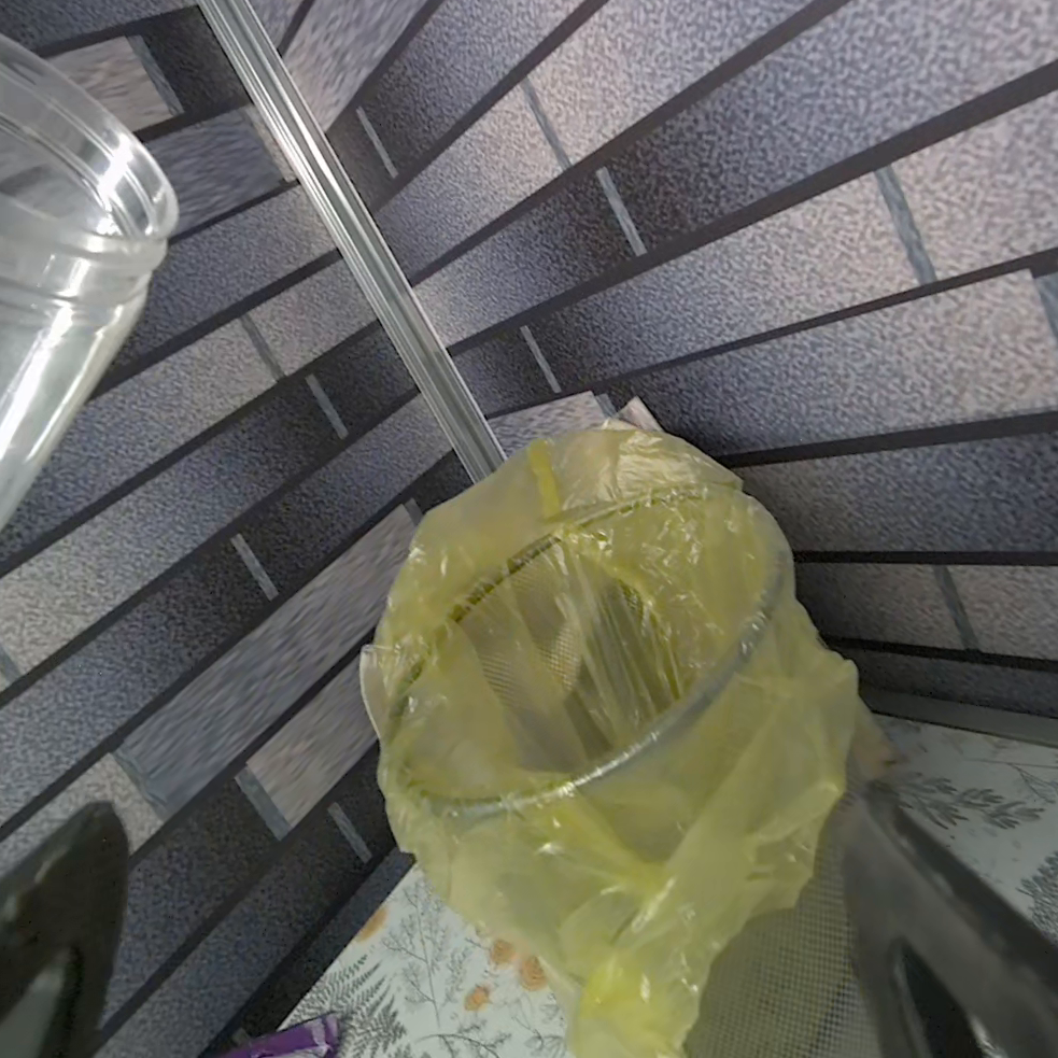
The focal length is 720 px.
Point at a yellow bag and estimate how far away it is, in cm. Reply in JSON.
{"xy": [618, 709], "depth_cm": 49.1}
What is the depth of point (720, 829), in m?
0.285
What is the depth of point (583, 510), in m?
0.492
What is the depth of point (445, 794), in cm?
32.0
